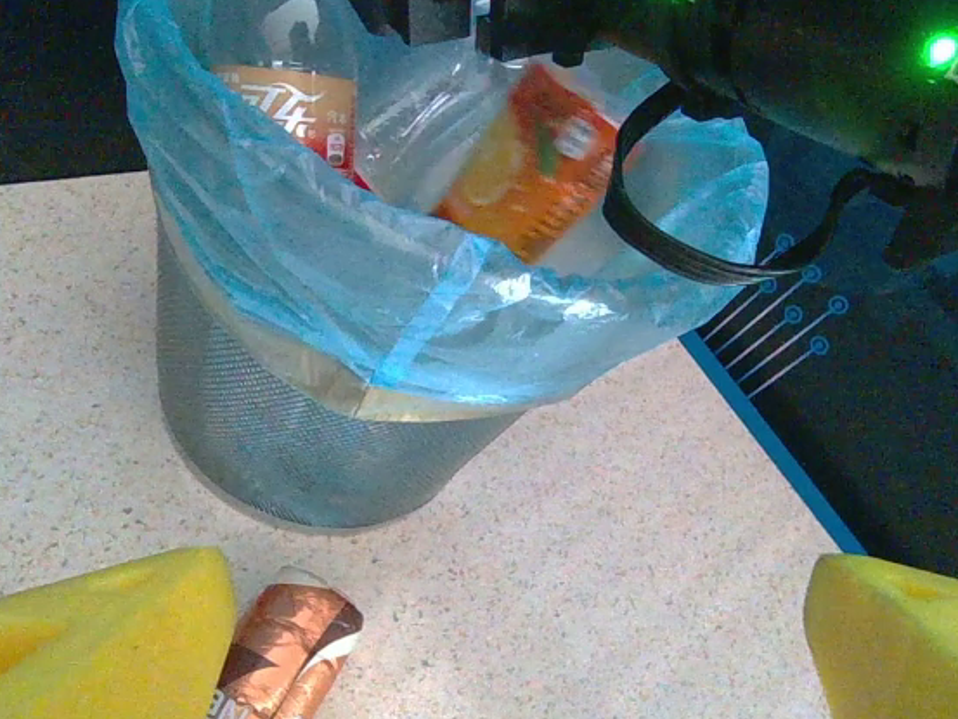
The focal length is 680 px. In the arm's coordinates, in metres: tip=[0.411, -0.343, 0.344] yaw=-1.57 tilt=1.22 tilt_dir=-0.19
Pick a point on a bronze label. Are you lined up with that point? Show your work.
Bronze label: pixel (284, 662)
Spot straight below the gripper: below the image
Offset right in the image ≈ 0.012 m
Offset up in the image ≈ 0.053 m
Image right, in the arm's axes = (cos(yaw), sin(yaw)) = (cos(-1.57), sin(-1.57)) = (0.001, -1.000)
Image up, in the arm's axes = (-sin(yaw), cos(yaw)) = (1.000, 0.001)
Move = offset right × image right + offset up × image up = 0.012 × (0.001, -1.000) + 0.053 × (1.000, 0.001) = (0.053, -0.012) m
New position = tip + move = (0.411, -0.343) + (0.053, -0.012) = (0.464, -0.355) m
Length of the move = √(0.053² + (-0.012)²) = 0.054 m
Lined up (within 0.02 m)? 0.054 ≥ 0.02, so no
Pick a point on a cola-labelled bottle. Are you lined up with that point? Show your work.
Cola-labelled bottle: pixel (291, 99)
Spot straight below the gripper: below the image
Offset right in the image ≈ -0.060 m
Offset up in the image ≈ 0.216 m
Image right, in the arm's axes = (cos(yaw), sin(yaw)) = (cos(-1.57), sin(-1.57)) = (0.001, -1.000)
Image up, in the arm's axes = (-sin(yaw), cos(yaw)) = (1.000, 0.001)
Move = offset right × image right + offset up × image up = -0.060 × (0.001, -1.000) + 0.216 × (1.000, 0.001) = (0.216, 0.060) m
New position = tip + move = (0.411, -0.343) + (0.216, 0.060) = (0.627, -0.283) m
Length of the move = √(0.216² + 0.060²) = 0.224 m
Lined up (within 0.02 m)? 0.224 ≥ 0.02, so no
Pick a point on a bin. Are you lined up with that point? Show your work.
Bin: pixel (284, 413)
Spot straight below the gripper: below the image
Offset right in the image ≈ -0.023 m
Offset up in the image ≈ 0.132 m
Image right, in the arm's axes = (cos(yaw), sin(yaw)) = (cos(-1.57), sin(-1.57)) = (0.001, -1.000)
Image up, in the arm's axes = (-sin(yaw), cos(yaw)) = (1.000, 0.001)
Move = offset right × image right + offset up × image up = -0.023 × (0.001, -1.000) + 0.132 × (1.000, 0.001) = (0.132, 0.023) m
New position = tip + move = (0.411, -0.343) + (0.132, 0.023) = (0.543, -0.320) m
Length of the move = √(0.132² + 0.023²) = 0.134 m
Lined up (within 0.02 m)? 0.134 ≥ 0.02, so no
